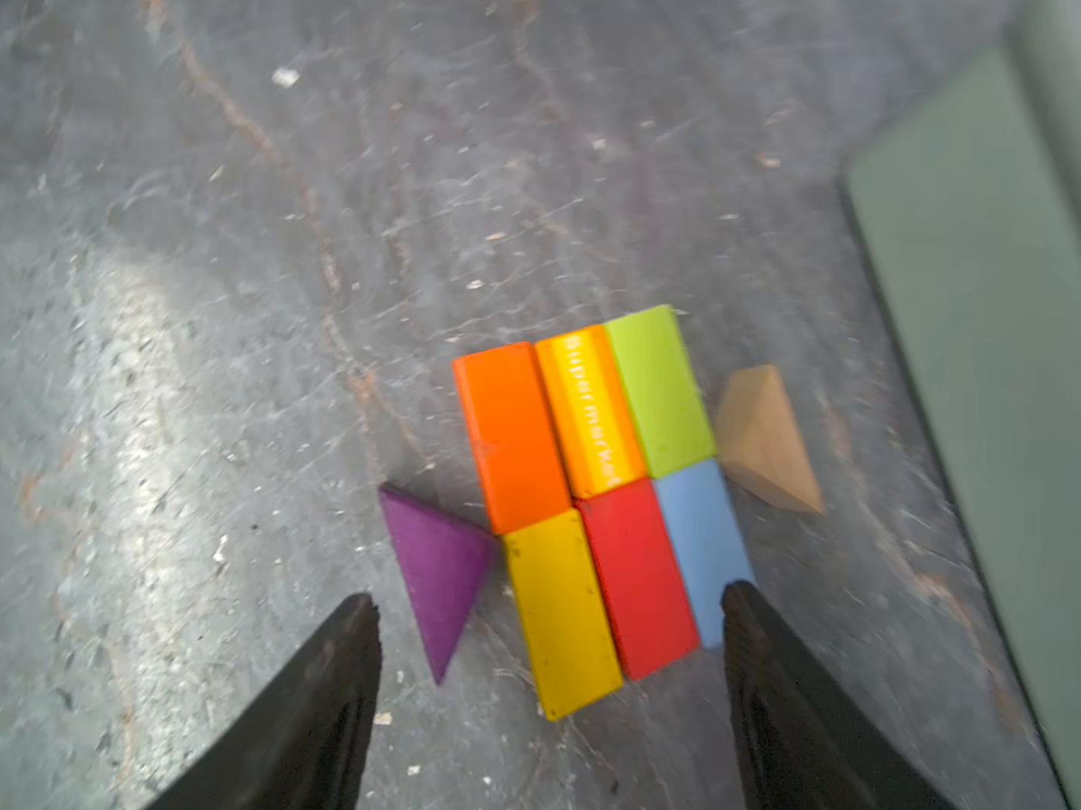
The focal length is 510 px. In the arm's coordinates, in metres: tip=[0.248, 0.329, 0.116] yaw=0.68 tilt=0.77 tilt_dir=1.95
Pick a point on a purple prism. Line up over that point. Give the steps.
Purple prism: pixel (444, 548)
Spot straight below the gripper: (483, 577)
Error right in the image ≈ -0.013 m
Error up in the image ≈ 0.009 m
Image right, in the arm's axes = (cos(yaw), sin(yaw)) = (cos(0.68), sin(0.68)) = (0.778, 0.629)
Image up, in the arm's axes = (-sin(yaw), cos(yaw)) = (-0.629, 0.778)
Move = error right · image right + error up · image up = -0.013 · (0.778, 0.629) + 0.009 · (-0.629, 0.778) = (-0.016, -0.001) m
New position = tip + move = (0.248, 0.329) + (-0.016, -0.001) = (0.232, 0.328) m
Distance to move = √((-0.016)² + (-0.001)²) = 0.016 m
Lined up to begin with (within 0.02 m)? 0.016 < 0.02, so yes
